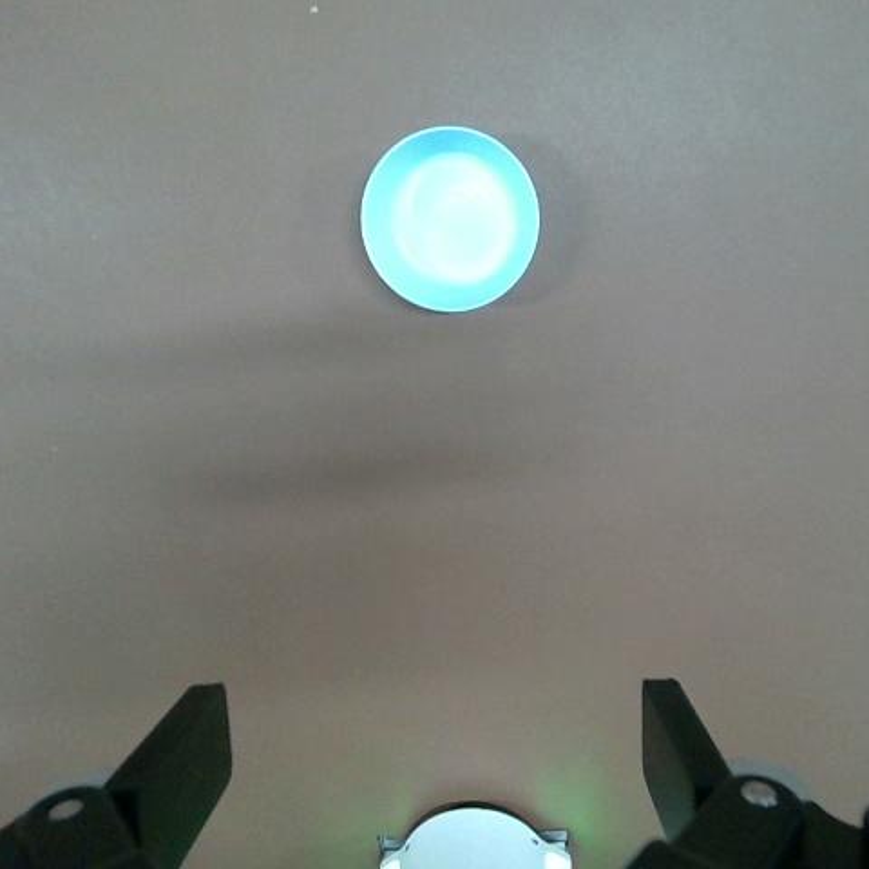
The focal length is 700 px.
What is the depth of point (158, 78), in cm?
48.3
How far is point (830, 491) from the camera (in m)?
0.567
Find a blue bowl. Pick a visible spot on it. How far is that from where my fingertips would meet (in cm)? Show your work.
Where the fingertips would meet: at (436, 692), depth ≈ 16.4 cm
Blue bowl: at (451, 200), depth ≈ 49.8 cm
Forward = object depth - fingertip depth = 49.8 - 16.4 = 33.4 cm
Right of the fingertips ≈ -1.1 cm
Down from the fingertips ≈ -22.9 cm
Distance = sqrt(forward^2 + right^2 + down^2) = sqrt(33.4^2 + (-1.1)^2 + (-22.9)^2) = 40.5 cm
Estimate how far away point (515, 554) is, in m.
0.592
